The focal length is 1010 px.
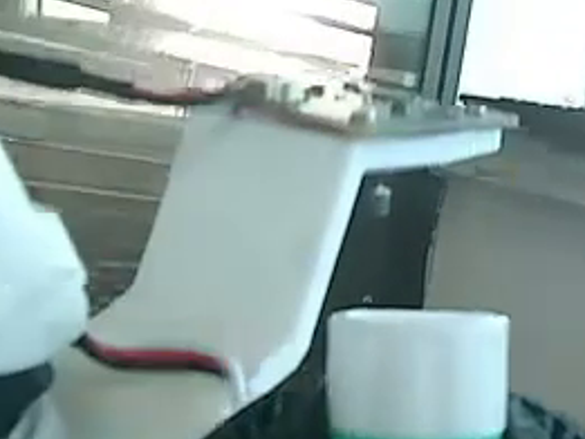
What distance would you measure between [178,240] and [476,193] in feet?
1.860

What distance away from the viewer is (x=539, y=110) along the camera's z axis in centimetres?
59.1

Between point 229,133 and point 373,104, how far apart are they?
0.89 inches

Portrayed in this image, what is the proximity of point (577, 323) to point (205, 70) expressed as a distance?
11.62 inches

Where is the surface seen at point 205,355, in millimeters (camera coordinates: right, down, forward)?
(-11, 18, 137)

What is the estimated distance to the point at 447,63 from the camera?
2.439 ft

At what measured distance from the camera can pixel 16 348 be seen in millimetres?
109

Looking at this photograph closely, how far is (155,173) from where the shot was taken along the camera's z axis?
0.692 meters

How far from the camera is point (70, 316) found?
115 millimetres

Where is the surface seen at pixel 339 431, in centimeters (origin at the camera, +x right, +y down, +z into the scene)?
(0.5, 2.4, 11.7)

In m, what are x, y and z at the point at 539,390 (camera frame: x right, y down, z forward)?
(0.158, 0.112, 0.640)

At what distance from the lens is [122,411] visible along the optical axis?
13.3cm

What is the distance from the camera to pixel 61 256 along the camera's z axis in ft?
0.358

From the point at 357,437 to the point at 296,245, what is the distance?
36 mm

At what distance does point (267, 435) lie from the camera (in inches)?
4.53

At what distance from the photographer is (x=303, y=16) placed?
0.718 m
